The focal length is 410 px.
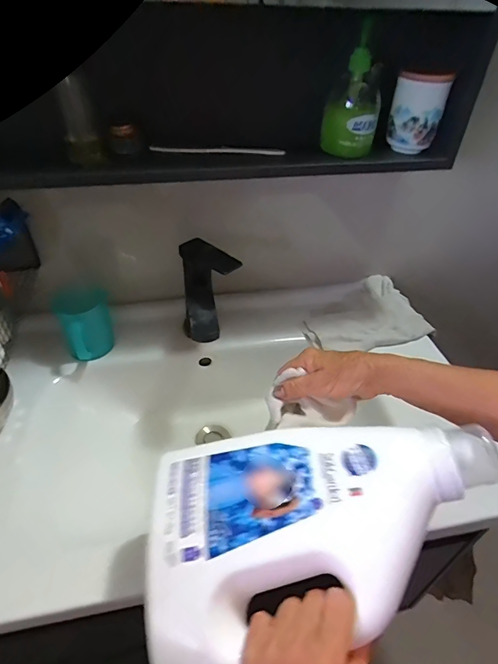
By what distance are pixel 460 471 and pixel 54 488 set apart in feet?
1.725

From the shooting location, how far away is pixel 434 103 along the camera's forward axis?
0.520 m

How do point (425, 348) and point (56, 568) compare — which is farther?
point (425, 348)

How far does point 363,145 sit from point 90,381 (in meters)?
0.536

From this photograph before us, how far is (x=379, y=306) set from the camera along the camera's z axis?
76.4 centimetres

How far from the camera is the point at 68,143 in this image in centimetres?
51.3

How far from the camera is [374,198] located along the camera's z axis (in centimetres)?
97.9

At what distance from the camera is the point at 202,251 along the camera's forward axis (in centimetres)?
61.5

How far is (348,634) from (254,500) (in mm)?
111

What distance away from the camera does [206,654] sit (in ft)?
1.006

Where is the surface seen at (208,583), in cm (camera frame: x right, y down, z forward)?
(-3.2, 19.9, 32.2)

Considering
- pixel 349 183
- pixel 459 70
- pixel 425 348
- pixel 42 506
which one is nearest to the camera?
pixel 459 70

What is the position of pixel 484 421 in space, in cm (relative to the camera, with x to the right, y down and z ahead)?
(21.0, 8.0, 36.4)

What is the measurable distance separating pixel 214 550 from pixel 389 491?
0.482ft

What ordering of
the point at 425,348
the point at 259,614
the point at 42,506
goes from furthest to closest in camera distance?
1. the point at 425,348
2. the point at 42,506
3. the point at 259,614

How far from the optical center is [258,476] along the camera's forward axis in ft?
1.151

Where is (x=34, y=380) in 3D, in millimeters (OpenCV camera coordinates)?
(-325, 73, 616)

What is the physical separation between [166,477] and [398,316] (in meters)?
0.529

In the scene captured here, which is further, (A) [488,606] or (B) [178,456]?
(A) [488,606]

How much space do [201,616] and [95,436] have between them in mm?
392

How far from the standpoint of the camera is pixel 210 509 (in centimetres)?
34.9

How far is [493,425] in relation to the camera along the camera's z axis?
36.1 cm

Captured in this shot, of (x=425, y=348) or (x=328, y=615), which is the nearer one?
(x=328, y=615)
